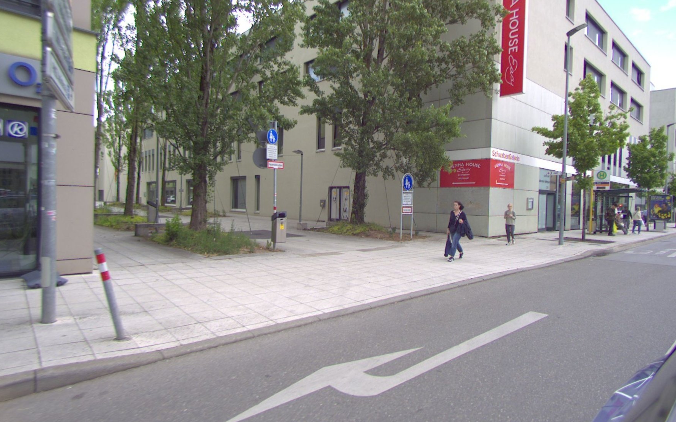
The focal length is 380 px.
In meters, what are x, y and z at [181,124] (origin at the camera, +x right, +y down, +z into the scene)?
(-4.74, -2.52, 11.24)

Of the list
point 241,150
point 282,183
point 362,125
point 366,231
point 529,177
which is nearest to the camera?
point 362,125

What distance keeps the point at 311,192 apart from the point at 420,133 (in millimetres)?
12933

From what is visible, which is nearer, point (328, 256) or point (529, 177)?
point (328, 256)

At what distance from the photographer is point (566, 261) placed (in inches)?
437

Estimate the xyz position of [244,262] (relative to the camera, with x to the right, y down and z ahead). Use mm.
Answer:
(-2183, 1144, 8752)

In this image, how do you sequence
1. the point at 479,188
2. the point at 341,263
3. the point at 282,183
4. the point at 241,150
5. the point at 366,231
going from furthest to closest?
1. the point at 241,150
2. the point at 282,183
3. the point at 479,188
4. the point at 366,231
5. the point at 341,263

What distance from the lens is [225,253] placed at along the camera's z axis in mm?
9775

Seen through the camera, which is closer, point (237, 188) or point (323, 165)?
point (323, 165)

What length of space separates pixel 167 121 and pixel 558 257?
12286mm

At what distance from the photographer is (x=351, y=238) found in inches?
599

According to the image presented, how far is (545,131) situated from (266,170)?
19.4m

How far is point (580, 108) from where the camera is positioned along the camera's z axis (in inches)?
653

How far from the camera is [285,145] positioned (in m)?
27.9

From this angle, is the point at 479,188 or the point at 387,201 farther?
the point at 387,201

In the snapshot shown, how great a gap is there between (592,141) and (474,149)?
4.63 meters

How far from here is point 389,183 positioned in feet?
68.5

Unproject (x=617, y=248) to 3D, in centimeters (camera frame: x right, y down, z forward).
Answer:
(1016, 132, 1427)

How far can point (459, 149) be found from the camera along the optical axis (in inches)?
705

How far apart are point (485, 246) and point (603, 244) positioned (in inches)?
194

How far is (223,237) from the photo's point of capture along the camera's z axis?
10.7m

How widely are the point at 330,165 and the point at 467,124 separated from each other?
9.35m

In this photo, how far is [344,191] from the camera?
23.7 metres
